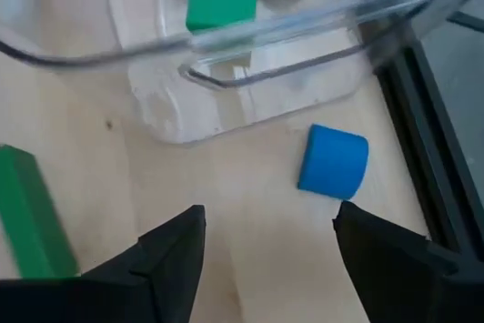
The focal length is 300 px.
<question>Using only one horizontal arrow key, which one, left or right, walks a crosshair from the green block at [19, 194] onto the small blue block at [337, 148]?</question>
<answer>right</answer>
<question>To touch the green block at [19, 194] and then the small blue block at [337, 148], should the gripper travel to the left or right?</question>
<answer>right</answer>
